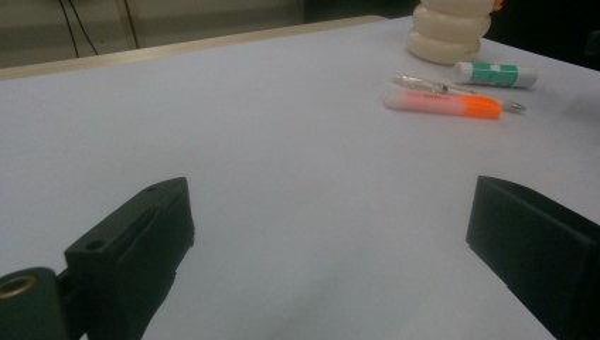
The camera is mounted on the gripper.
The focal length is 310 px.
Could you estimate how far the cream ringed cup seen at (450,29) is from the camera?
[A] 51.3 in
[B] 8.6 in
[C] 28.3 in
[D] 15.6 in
[D]
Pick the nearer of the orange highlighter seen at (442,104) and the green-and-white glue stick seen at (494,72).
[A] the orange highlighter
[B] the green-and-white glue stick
[A]
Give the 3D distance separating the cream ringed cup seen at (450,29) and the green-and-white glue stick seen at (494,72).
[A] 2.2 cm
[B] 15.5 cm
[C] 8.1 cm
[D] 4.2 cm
[C]
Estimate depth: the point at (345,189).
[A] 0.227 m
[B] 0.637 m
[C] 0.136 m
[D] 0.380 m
[A]
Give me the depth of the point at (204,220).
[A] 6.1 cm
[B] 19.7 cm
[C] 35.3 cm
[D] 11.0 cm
[B]
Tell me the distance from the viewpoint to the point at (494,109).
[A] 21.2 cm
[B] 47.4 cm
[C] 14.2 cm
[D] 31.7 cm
[D]
